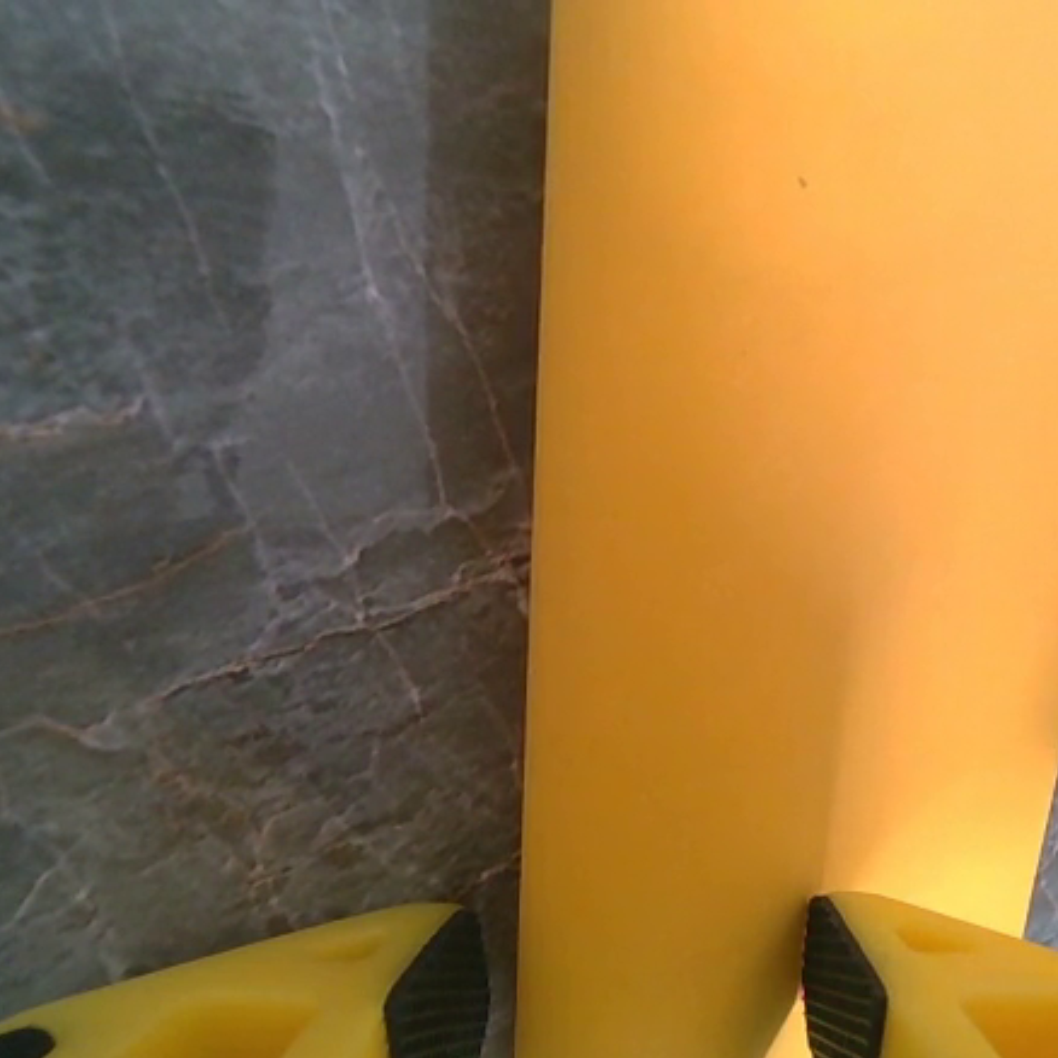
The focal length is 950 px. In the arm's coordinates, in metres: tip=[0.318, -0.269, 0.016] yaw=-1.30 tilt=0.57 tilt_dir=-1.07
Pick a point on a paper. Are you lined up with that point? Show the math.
Paper: at (853, 433)
Where the gripper would land: (633, 933)
Offset right in the image: about 0.022 m
Offset up in the image: about 0.048 m
Image right, in the arm's axes = (cos(yaw), sin(yaw)) = (cos(-1.30), sin(-1.30)) = (0.267, -0.964)
Image up, in the arm's axes = (-sin(yaw), cos(yaw)) = (0.964, 0.267)
Move = offset right * image right + offset up * image up = 0.022 * (0.267, -0.964) + 0.048 * (0.964, 0.267) = (0.052, -0.008) m
New position = tip + move = (0.318, -0.269) + (0.052, -0.008) = (0.370, -0.277) m
Length of the move = sqrt(0.052^2 + (-0.008)^2) = 0.053 m
Lined up (within 0.02 m)? 0.053 >= 0.02, so no
